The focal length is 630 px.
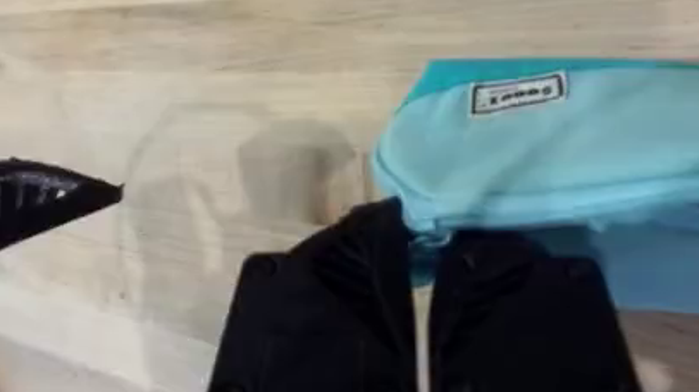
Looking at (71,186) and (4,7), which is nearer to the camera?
(71,186)

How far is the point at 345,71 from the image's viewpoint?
0.362 metres

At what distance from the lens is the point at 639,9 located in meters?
0.269

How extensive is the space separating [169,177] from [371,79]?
0.176 metres

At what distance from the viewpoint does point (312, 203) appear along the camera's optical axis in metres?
0.382

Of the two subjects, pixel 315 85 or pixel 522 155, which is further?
pixel 315 85

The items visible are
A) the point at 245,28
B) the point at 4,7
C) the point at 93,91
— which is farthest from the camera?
the point at 4,7

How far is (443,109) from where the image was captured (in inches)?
8.96

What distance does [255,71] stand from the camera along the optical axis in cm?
40.1

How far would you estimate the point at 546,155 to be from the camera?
19.5 cm

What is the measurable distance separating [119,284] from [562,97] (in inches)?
15.03

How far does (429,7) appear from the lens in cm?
32.9

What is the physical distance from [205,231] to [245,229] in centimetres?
3.6

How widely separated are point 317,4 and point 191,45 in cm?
10.6

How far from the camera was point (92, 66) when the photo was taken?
49.1 centimetres

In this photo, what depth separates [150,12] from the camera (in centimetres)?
45.2

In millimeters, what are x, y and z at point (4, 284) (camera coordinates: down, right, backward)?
(75, -293, -576)

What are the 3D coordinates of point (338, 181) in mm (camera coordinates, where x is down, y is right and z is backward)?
(-9, -6, -371)

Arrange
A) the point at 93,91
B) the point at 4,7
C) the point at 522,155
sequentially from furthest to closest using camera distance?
the point at 4,7, the point at 93,91, the point at 522,155

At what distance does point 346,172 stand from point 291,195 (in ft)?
0.143

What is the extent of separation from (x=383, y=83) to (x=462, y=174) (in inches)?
6.26

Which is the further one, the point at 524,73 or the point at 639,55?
the point at 639,55

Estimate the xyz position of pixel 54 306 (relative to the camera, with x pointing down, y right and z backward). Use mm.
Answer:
(89, -235, -538)
